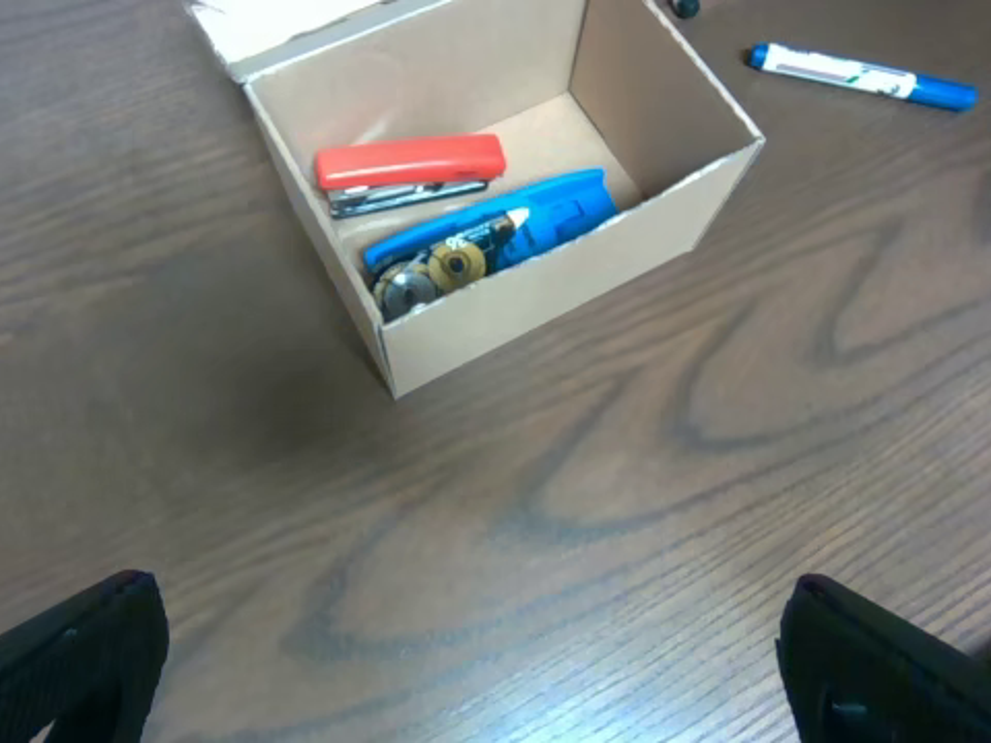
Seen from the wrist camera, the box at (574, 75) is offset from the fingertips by 64 millimetres right.
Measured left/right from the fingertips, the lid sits 126 millimetres left.
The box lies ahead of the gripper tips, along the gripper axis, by 371 millimetres.
